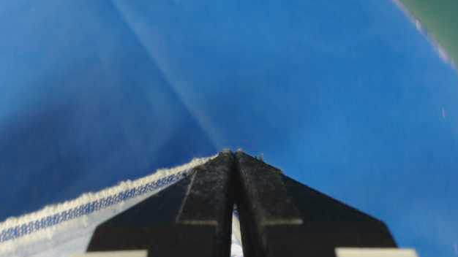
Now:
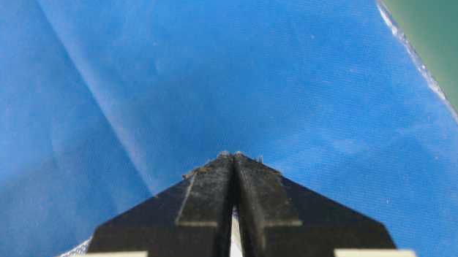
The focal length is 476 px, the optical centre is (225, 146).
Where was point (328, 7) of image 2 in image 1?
out of view
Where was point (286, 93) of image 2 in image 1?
[283, 12]
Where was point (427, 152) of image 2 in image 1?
[399, 48]
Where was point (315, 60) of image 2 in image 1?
out of view
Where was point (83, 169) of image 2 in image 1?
[131, 75]
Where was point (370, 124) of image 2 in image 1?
[351, 30]
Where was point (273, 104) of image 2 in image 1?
[274, 21]
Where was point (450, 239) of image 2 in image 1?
[422, 111]
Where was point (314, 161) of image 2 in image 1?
[309, 60]
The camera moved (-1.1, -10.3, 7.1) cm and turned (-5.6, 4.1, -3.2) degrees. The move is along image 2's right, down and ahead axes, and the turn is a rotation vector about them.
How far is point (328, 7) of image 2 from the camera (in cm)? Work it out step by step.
Match in image 1: out of view, so can't triangulate
Depth: about 29.1 cm
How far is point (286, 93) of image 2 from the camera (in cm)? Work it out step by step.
Match in image 1: (283, 12)
Lens distortion: small
Corrected for the turn = (283, 12) rotated by (5.6, -4.1, 3.2) degrees = (259, -36)
Disparity in y = -36 - 93 = -129 px
Pixels from centre = -36 - 146 = -182 px
Depth = (focal length * move down - pixels from centre * move ahead) / disparity = (476 * (-10.3) - (-182) * 7.1) / (-129) = (-4902.8 - (-1292.2)) / (-129) = -3610.6 / (-129) = 28.0 cm
